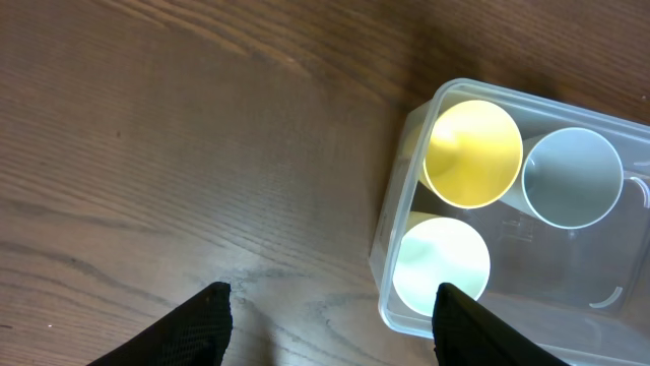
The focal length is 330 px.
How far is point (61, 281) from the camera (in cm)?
31.1
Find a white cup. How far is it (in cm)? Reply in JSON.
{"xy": [443, 255], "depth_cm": 24.9}
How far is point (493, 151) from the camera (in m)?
0.269
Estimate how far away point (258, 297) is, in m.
0.328
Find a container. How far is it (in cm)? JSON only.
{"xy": [567, 291], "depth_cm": 35.3}
